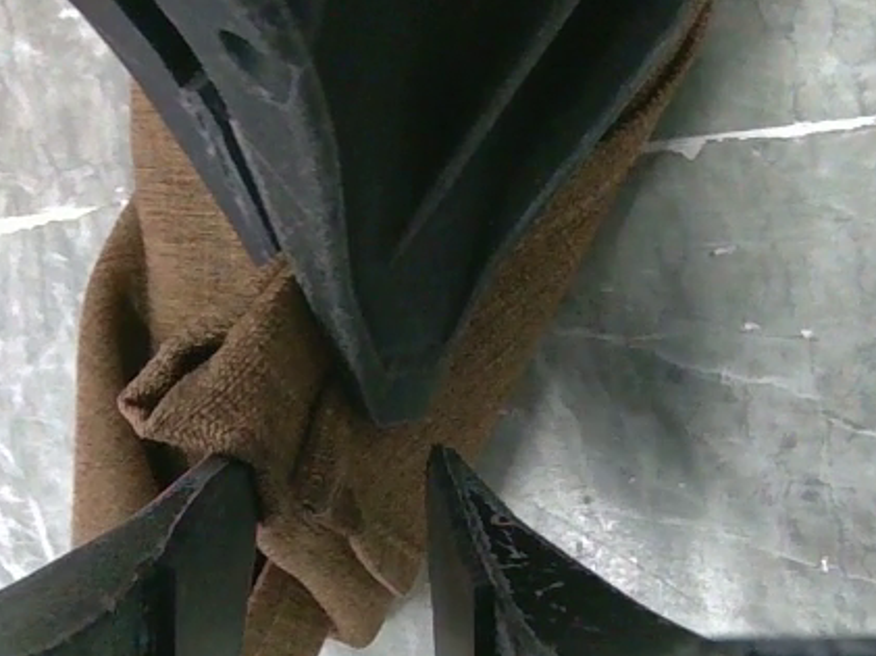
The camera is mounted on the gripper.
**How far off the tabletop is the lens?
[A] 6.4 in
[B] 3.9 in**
[A]

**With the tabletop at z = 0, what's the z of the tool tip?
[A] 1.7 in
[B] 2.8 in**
[A]

